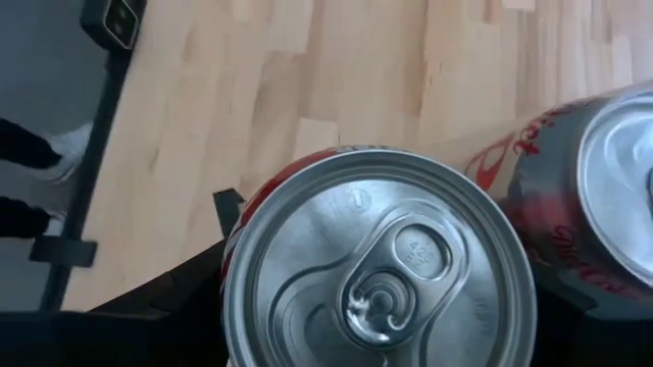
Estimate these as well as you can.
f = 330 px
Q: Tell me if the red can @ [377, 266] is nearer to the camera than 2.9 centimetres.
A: No
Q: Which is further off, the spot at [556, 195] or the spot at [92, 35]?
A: The spot at [92, 35]
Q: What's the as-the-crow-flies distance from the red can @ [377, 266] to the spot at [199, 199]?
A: Approximately 31.3 centimetres
